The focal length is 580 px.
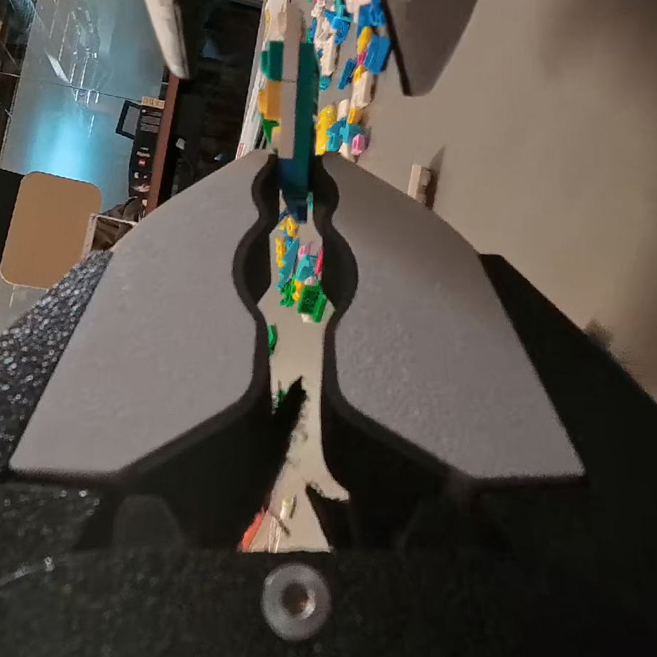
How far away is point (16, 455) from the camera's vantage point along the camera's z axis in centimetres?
6.7

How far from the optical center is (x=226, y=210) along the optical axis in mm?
102

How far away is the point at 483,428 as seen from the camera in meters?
0.074

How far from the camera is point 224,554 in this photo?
2.28 inches

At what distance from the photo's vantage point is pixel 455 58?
18.6 cm

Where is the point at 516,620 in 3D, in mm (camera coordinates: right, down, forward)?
(15, 23, 56)

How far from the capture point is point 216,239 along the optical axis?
9.6 centimetres

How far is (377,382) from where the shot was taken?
77 mm

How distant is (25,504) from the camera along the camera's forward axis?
0.064 metres

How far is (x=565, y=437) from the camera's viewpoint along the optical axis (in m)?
0.074
